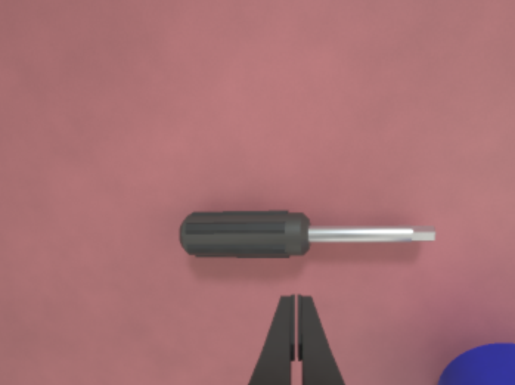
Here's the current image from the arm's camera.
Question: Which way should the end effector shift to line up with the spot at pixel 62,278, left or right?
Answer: Left, as far as I can tell.

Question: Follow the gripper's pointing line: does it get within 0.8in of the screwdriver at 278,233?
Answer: yes

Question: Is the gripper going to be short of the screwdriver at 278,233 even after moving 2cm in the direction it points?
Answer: yes

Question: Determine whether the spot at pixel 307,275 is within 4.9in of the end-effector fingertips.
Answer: yes

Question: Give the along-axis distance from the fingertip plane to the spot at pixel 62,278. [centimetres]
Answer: Looks like 5.8cm.

